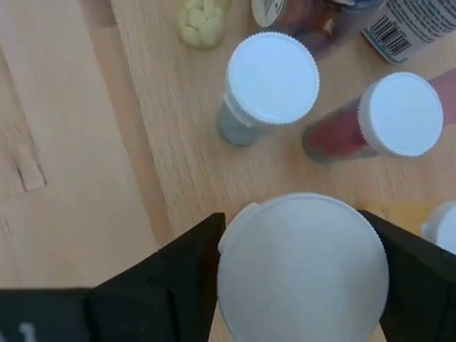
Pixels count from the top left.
the pale yellowish bottle seen at (198, 20) left/right of gripper ... Left.
remaining gripper advance to the pale yellowish bottle seen at (198, 20) ... 55 millimetres.
Camera frame vertical offset sign from the tool axis for the pale yellowish bottle seen at (198, 20) ... Up.
fingertip-to-white cap seen at (304, 275) lateral offset ... 1 millimetre right.
